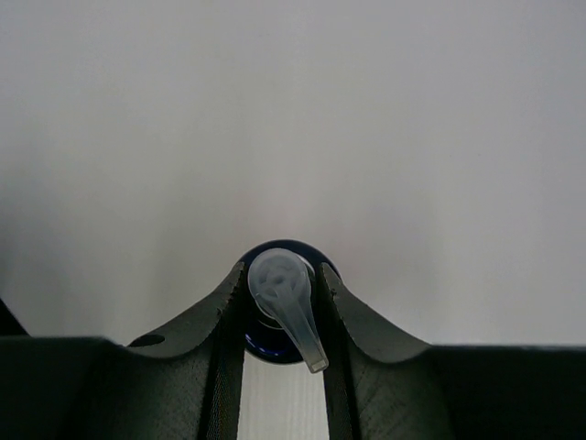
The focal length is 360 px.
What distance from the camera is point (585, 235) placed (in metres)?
0.298

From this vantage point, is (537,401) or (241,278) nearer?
(537,401)

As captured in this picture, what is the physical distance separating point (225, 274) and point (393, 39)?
0.280m

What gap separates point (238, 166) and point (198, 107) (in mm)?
74

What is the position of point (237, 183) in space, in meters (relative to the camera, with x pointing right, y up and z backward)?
(-0.049, 0.035, -0.317)

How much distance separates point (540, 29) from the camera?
0.356m

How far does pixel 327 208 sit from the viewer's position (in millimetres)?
308

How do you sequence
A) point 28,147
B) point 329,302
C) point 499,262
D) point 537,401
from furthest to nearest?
point 28,147 > point 499,262 > point 329,302 > point 537,401

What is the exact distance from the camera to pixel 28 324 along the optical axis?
28.8 cm

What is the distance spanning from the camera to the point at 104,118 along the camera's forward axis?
339 mm

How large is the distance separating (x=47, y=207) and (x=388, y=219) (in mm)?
300

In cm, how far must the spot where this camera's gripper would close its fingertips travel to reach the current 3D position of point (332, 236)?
15.7

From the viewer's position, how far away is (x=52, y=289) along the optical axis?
295 millimetres

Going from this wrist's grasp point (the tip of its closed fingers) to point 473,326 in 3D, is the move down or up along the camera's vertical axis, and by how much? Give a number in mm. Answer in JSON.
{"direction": "down", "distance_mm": 61}

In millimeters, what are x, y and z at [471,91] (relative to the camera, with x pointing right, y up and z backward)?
(169, 125, -338)

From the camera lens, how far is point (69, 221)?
1.020ft

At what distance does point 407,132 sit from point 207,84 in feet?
0.642

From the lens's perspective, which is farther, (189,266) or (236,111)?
(236,111)

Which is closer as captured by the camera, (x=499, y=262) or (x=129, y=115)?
(x=499, y=262)

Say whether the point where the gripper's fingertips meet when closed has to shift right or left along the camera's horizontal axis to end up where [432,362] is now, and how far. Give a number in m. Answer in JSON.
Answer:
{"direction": "right", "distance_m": 0.020}

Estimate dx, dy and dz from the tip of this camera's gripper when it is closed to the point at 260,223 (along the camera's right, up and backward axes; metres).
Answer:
(-0.024, 0.020, -0.157)

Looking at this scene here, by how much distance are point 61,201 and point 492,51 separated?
16.94 inches

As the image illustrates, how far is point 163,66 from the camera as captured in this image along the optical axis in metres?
0.354

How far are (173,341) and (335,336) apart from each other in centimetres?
4.5

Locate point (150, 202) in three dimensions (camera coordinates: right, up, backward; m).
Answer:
(-0.125, 0.018, -0.314)

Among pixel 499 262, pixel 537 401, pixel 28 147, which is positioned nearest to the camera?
pixel 537 401

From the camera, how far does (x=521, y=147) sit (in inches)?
12.63
